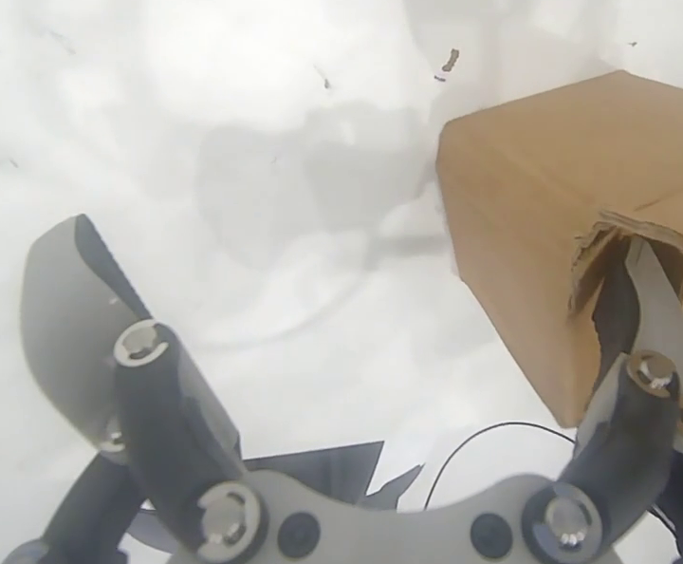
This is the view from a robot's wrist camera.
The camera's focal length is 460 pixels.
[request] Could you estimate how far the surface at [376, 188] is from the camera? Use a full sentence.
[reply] The range from the camera to the surface at [376, 188] is 172 mm.
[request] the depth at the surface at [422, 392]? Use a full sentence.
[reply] The surface at [422, 392] has a depth from the camera of 255 mm.
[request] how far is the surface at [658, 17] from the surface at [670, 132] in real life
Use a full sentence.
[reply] The actual distance between the surface at [670, 132] and the surface at [658, 17] is close to 79 mm.
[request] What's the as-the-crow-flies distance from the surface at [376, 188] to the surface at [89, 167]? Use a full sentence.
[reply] The estimated distance from the surface at [89, 167] to the surface at [376, 188] is 96 mm.
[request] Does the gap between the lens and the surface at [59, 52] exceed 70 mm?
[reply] yes
